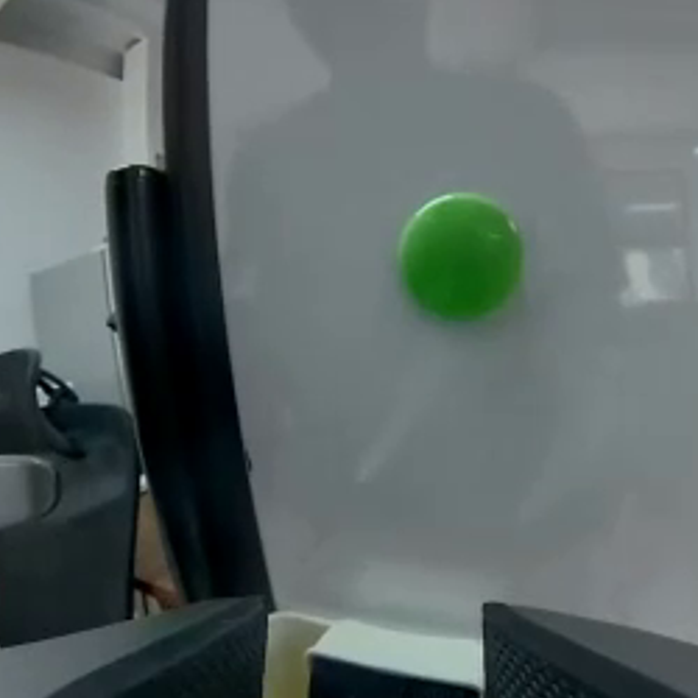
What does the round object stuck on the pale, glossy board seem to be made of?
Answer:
Shiny plastic
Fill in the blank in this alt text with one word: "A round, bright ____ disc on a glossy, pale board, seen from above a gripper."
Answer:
Green
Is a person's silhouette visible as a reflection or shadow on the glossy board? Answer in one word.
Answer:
Yes
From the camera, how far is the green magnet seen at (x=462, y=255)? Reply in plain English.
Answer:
The green magnet seen at (x=462, y=255) is at a depth of 4.1 inches.
